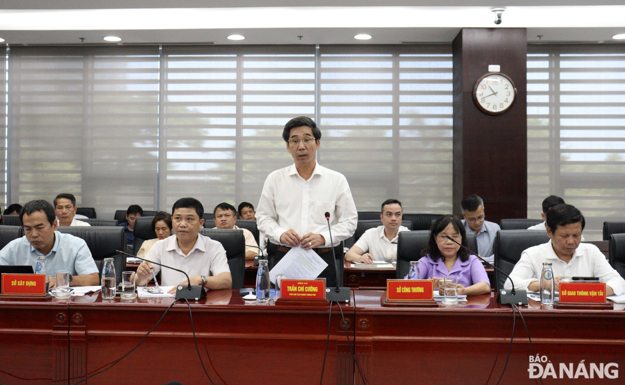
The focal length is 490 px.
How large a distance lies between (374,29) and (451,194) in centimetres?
209

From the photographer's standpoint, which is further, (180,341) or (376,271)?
(376,271)

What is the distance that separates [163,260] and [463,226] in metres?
1.57

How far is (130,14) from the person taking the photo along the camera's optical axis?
199 inches

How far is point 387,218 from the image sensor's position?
12.6 feet

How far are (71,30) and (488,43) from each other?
4.47 metres

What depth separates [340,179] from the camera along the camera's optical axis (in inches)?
96.5

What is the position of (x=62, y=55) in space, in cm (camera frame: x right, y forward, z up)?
(-304, 596, 166)

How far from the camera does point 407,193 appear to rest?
5836mm

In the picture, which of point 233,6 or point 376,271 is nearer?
point 376,271

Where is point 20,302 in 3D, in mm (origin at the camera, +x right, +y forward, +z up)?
(-1096, 1849, -414)

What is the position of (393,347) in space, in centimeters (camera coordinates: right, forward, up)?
(29, 179, -56)

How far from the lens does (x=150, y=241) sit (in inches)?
142

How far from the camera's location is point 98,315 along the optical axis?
1854 millimetres

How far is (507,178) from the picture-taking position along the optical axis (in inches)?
207

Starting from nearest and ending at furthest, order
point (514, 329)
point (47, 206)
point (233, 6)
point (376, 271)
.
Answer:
point (514, 329), point (47, 206), point (376, 271), point (233, 6)

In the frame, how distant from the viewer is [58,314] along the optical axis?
184 cm

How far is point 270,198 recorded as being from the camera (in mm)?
2449

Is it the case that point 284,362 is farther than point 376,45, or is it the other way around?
point 376,45

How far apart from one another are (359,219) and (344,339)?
11.2ft

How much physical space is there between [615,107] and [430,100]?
6.89 feet

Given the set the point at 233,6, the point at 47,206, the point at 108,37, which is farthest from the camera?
the point at 108,37

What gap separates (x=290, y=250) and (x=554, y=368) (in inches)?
44.4
